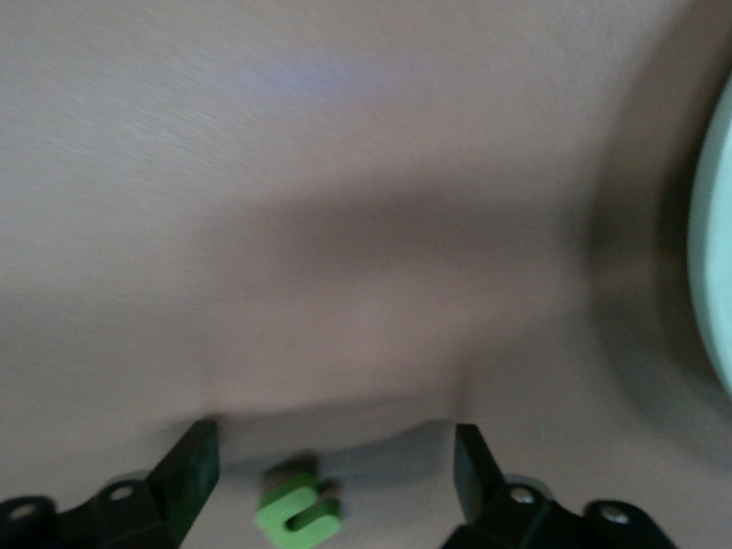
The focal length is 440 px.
Q: How far away does the spot at <352, 456> sit from the point where this was shot? Roughly is fine. Reply in plain English.
A: That's 16 cm.
Q: Report the depth value at the spot at <556, 443>. Roughly is fine. Reply in plain English.
A: 16 cm from the camera.
Q: By how much does the camera's distance to the spot at <492, 379> exceed its distance to the spot at <121, 68>? Roughly is fine. Reply in plain English.
A: 3 cm more distance.
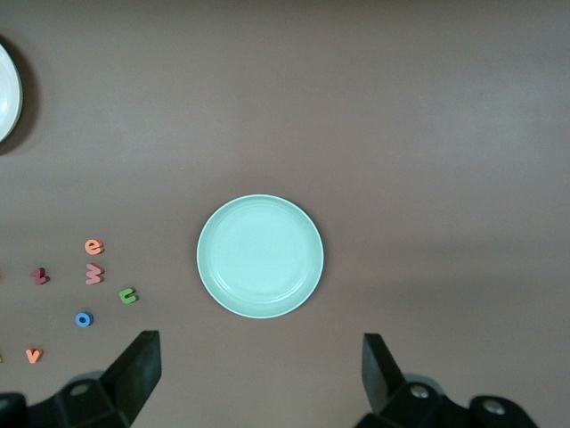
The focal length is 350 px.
Q: How far away does the spot at <235, 85> sit from the point where this was shot? Roughly is fine. Reply in plain English.
A: That's 53 cm.
Q: Report the depth value at the spot at <529, 194>. Roughly is fine. Reply in plain English.
A: 54 cm from the camera.
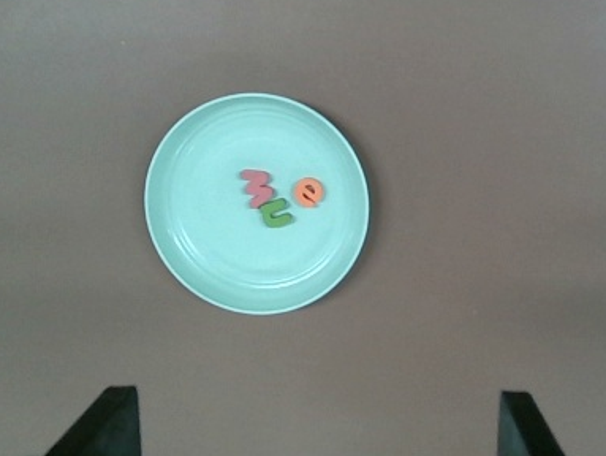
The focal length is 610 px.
Q: How far away does the spot at <298, 263> sit from the point where this was shot? Roughly is fine. Reply in plain English.
A: That's 57 cm.
Q: Report the depth value at the spot at <470, 402>. Roughly is fine. Reply in plain English.
A: 59 cm from the camera.
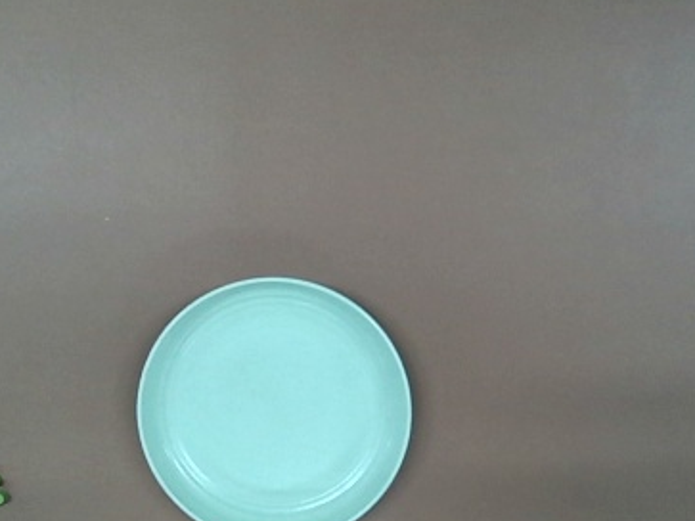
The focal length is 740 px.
Q: How far away does the spot at <154, 487> sit from the point where this was shot? Roughly is fine. Reply in plain English.
A: That's 55 cm.
Q: Report the depth value at the spot at <236, 384>. Roughly is fine. Reply in plain English.
A: 54 cm from the camera.
